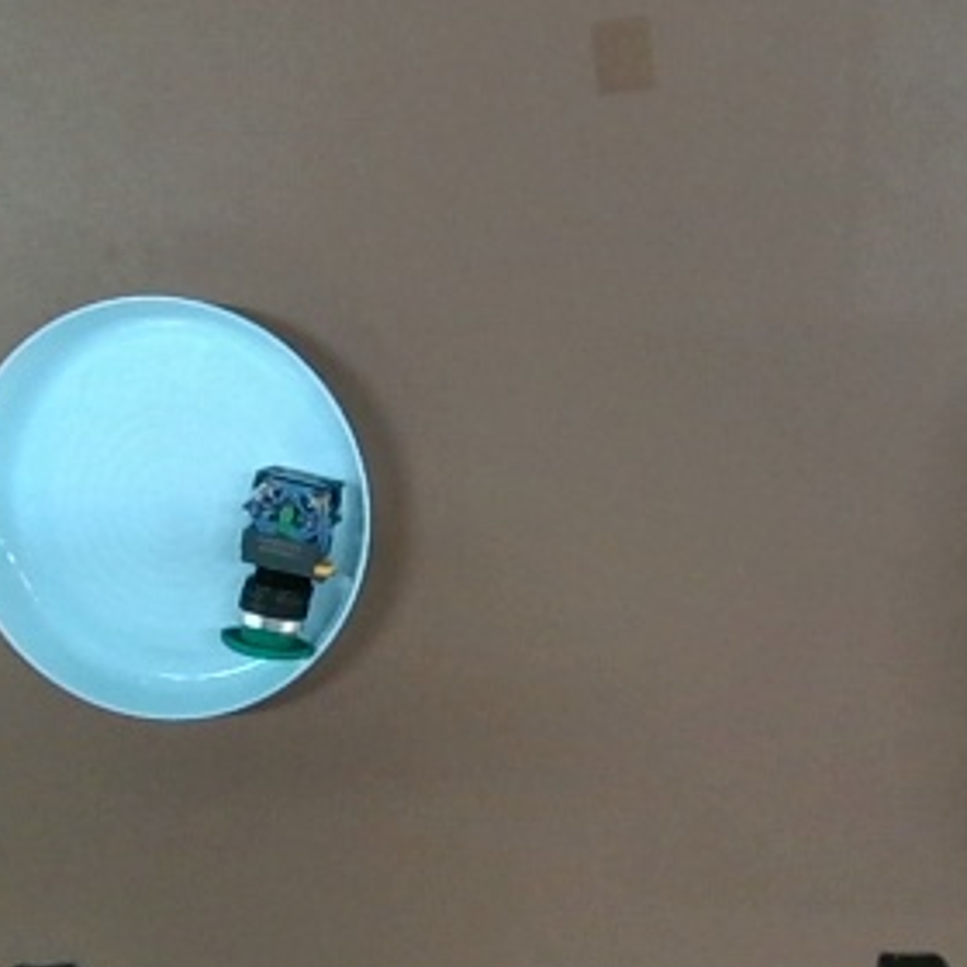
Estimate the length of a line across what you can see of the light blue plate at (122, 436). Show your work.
Physical size ≈ 18.2 cm
Opposite edges: (162, 298), (162, 716)
Size in pixels = 716 - 298 = 418 px
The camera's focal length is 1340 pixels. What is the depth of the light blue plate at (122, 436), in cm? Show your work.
Distance = focal length · physical size / size in pixels = 1340 · 18.2 / 418 = 58.3 cm
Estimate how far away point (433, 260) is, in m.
0.566
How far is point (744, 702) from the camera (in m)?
0.579
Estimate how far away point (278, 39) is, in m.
0.560
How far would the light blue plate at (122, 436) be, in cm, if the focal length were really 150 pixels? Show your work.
Distance = focal length · physical size / size in pixels = 150 · 18.2 / 418 = 6.5 cm
